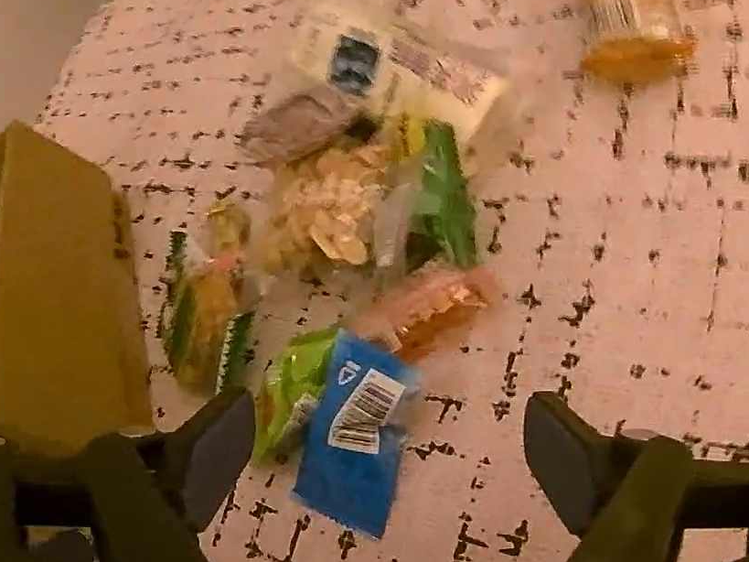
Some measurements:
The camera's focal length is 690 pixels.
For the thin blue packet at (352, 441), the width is 34 millimetres.
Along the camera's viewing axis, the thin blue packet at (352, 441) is 225 millimetres out.
